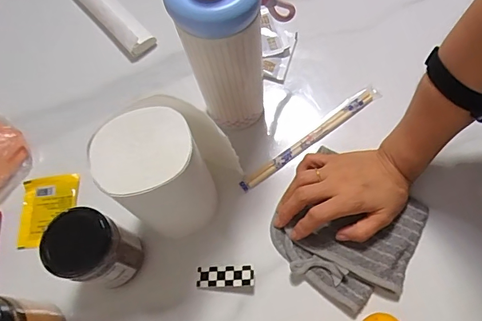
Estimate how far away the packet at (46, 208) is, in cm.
46.3
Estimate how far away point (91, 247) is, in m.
0.37
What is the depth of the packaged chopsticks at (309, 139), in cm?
50.2
